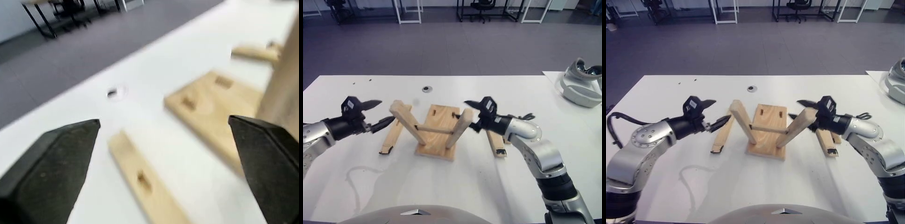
Looking through the camera, pixel <272, 147> is about 0.061 metres away.
The estimated depth of pixel <294, 189> from the camera is 0.052 metres.
Seen from the camera, pixel <248, 172> lies at a depth of 0.079 metres.
